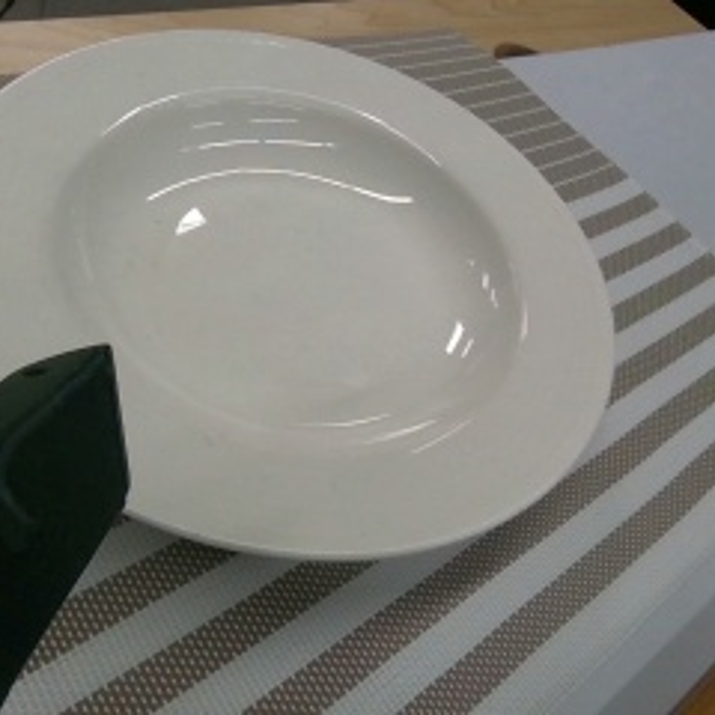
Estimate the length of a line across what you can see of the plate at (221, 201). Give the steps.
Physical span ≈ 20.4 cm
Edges: (6, 88), (539, 495)
Span in the image = √((539 - 6)² + (495 - 88)²) = 671 px
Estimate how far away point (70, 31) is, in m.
0.317
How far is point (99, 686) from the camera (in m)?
0.150
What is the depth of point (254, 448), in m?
0.169
